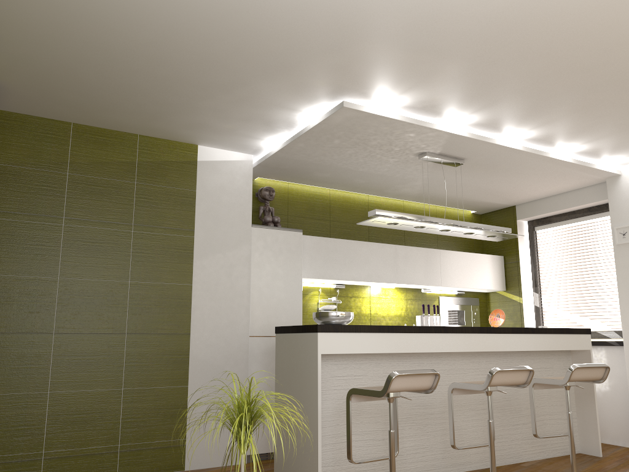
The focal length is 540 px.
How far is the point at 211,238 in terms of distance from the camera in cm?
481

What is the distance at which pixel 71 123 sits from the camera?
173 inches

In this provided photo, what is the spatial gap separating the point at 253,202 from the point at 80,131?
71.3 inches

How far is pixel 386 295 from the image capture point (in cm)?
624

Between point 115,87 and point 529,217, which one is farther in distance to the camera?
point 529,217

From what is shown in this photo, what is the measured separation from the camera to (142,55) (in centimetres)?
336

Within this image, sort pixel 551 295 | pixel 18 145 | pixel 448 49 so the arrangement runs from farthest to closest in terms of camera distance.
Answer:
1. pixel 551 295
2. pixel 18 145
3. pixel 448 49

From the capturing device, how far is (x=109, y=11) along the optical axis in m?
2.91

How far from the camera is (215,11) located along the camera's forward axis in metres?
2.91

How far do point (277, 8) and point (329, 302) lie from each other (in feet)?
11.4

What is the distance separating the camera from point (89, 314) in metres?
4.21

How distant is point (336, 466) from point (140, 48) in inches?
119

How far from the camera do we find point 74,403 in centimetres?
406

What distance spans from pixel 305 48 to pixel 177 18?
76 centimetres

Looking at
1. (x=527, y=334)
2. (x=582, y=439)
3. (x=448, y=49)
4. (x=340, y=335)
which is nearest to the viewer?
(x=448, y=49)

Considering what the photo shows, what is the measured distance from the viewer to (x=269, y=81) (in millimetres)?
3692

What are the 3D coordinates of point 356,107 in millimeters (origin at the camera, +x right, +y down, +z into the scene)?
(304, -931, 3939)

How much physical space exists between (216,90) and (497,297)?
4.64 meters

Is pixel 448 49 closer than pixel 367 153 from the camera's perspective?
Yes

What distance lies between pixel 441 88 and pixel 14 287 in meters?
3.39

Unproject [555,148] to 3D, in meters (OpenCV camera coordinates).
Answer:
(2.21, -0.80, 4.99)

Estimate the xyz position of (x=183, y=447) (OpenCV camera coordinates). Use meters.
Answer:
(-1.05, 1.71, 4.40)

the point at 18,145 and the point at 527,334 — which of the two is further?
the point at 527,334
